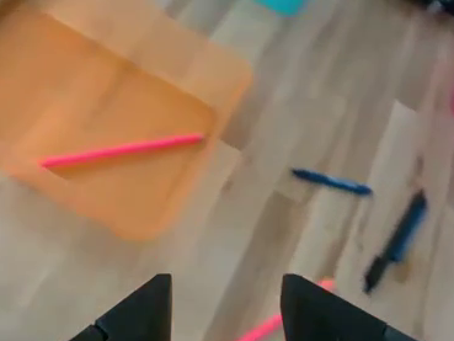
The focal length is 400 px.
### If this photo were printed on thin paper and viewed through the back against a light, would the pink stick at pixel (69, 159) appear to the left or right of the blue pen at pixel (305, 174)?
(A) left
(B) right
B

### Does dragging the blue pen at pixel (305, 174) rightward take it away from the middle of the image?
(A) yes
(B) no
A

### From the camera's view, if a tape measure were pulled out from the pink stick at pixel (69, 159) to reach the gripper, which way would it extend, left or right?
(A) right
(B) left
A

### If the camera were level and pointing due south, would the orange bin at pixel (35, 79) be toward the west or east?
(A) west
(B) east
B

